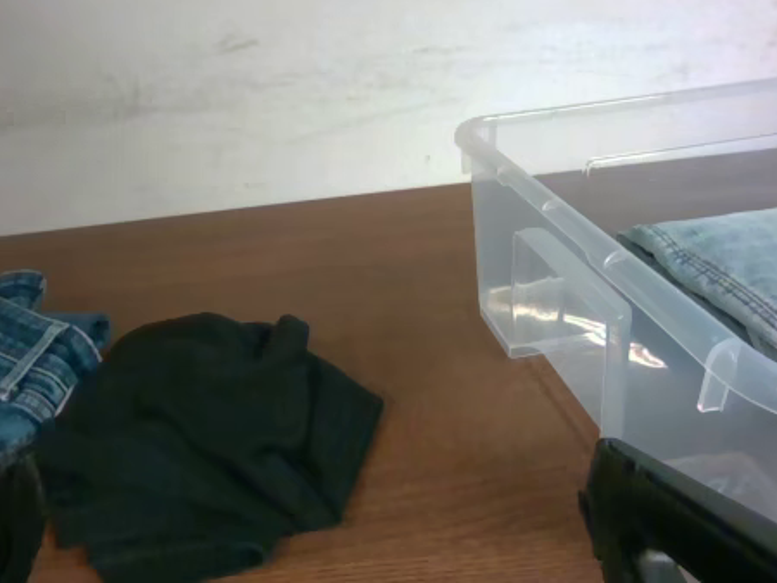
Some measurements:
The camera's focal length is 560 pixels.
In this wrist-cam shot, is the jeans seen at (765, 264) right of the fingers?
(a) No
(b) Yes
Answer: (b) Yes
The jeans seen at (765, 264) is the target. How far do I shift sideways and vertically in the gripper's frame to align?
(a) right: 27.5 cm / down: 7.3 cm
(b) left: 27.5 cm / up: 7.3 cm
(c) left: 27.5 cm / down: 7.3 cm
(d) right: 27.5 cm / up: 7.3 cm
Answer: (a) right: 27.5 cm / down: 7.3 cm
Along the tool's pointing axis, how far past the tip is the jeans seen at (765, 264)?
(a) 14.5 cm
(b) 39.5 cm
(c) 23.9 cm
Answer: (c) 23.9 cm
